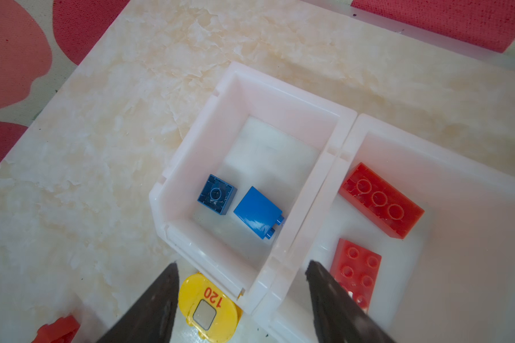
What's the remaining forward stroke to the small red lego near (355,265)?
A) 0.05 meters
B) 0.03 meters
A
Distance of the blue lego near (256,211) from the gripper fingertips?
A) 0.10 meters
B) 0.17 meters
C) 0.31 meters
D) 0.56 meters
A
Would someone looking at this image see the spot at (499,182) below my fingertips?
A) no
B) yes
A
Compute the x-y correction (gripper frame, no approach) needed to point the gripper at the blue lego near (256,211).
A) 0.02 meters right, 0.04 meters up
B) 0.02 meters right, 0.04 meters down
B
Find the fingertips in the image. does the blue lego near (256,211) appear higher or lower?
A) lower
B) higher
B
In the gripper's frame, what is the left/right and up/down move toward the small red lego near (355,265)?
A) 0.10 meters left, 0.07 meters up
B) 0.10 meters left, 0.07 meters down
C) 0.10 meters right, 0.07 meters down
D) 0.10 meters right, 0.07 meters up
C
